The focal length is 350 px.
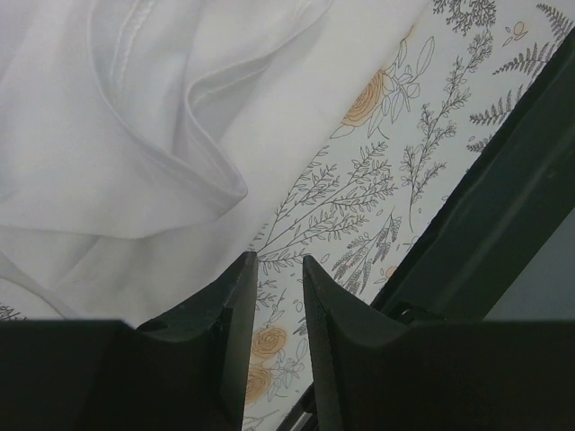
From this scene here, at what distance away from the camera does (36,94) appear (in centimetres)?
13.8

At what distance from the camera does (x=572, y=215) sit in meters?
0.314

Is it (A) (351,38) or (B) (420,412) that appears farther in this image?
(A) (351,38)

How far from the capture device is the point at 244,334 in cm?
11.1

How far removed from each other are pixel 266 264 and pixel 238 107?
96 mm

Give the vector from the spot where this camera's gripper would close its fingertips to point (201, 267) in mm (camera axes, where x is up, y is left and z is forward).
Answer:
(-9, 43, 51)

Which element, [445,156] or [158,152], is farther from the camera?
[445,156]

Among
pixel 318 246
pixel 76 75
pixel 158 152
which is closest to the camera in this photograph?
pixel 76 75

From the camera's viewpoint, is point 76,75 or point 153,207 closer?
point 76,75

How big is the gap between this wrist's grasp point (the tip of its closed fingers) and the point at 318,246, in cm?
8.2

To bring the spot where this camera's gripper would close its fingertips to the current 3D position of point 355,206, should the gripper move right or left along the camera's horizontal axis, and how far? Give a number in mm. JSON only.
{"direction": "right", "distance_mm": 49}

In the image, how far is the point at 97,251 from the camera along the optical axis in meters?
0.171

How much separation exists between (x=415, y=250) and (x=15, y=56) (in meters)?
0.254

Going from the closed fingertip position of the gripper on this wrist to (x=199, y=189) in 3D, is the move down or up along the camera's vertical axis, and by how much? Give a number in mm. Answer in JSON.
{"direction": "up", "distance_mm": 32}

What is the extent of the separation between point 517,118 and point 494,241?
0.101 m

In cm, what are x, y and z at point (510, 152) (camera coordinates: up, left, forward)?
(4.8, -16.7, 25.2)

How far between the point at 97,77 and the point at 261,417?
263mm

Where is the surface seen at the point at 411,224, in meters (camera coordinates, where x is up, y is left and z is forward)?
(-0.004, -0.092, 0.247)

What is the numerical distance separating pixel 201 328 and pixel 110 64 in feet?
0.397

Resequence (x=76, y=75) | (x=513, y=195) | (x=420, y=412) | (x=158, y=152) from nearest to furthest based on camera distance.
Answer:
(x=420, y=412), (x=76, y=75), (x=158, y=152), (x=513, y=195)

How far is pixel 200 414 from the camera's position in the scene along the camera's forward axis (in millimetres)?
64

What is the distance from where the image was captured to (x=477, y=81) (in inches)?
8.53

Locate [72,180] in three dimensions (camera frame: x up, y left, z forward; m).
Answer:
(0.017, 0.091, 0.152)

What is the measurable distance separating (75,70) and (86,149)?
31 millimetres

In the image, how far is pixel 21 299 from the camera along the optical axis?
0.175 m

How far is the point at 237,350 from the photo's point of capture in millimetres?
94

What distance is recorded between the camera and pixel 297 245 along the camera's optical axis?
22.1 centimetres
